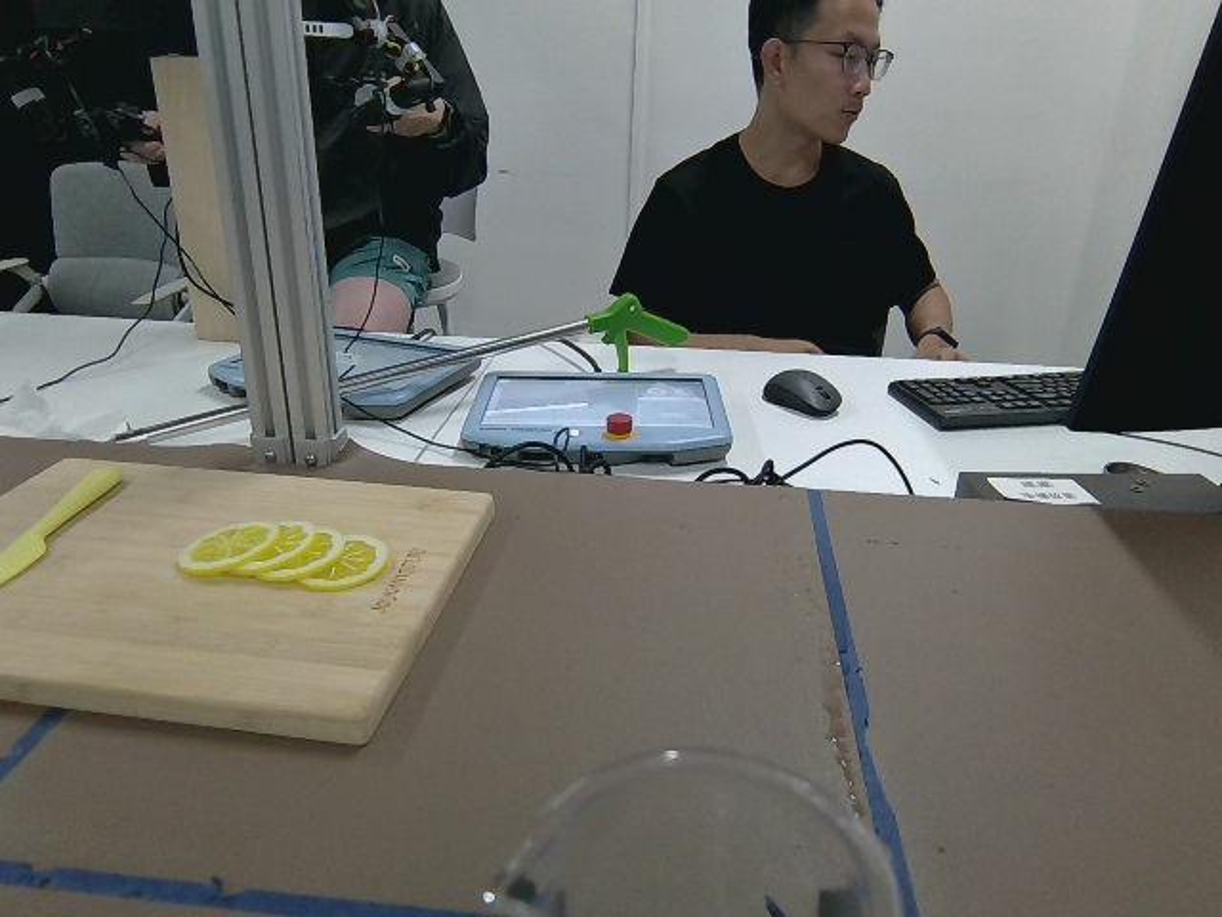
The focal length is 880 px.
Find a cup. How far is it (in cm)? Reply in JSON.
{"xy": [697, 831], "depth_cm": 37.9}
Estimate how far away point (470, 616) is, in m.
0.519
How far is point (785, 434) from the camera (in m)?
1.054
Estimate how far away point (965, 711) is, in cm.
45.4
